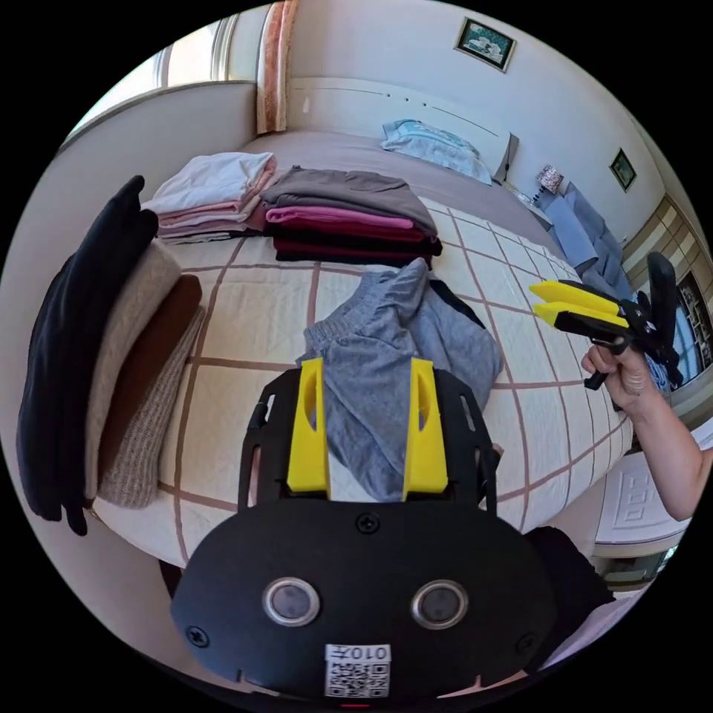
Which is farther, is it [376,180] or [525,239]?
[525,239]

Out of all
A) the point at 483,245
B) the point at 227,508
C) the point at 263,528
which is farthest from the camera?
the point at 483,245

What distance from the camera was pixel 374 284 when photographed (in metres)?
0.276

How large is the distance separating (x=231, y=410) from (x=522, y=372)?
44.2 centimetres

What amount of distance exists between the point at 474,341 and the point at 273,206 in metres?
0.336

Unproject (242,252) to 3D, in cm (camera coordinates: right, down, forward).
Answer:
(-20.5, -19.5, 30.2)

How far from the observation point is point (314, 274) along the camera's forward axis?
11.78 inches

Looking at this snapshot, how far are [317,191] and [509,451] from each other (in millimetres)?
448

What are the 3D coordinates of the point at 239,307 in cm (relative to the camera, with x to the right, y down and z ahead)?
(-16.9, -7.9, 26.1)

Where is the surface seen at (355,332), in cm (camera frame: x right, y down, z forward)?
(-0.4, -3.7, 24.7)

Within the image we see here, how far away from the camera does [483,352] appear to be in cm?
25.6

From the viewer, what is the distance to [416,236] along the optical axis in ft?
0.912

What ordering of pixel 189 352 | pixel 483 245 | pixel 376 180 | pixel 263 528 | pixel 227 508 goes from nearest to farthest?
pixel 263 528 < pixel 227 508 < pixel 189 352 < pixel 376 180 < pixel 483 245

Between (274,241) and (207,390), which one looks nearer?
(207,390)

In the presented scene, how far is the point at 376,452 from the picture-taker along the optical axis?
207 millimetres

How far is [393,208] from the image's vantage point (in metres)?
0.243

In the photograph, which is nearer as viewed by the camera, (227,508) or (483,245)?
(227,508)

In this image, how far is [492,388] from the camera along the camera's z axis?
0.271 metres

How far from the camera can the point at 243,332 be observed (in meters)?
0.248

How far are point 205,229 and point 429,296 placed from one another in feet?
1.366

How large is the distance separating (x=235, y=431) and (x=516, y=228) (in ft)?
3.567

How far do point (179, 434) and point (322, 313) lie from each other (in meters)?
0.241

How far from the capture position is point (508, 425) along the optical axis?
25.1cm
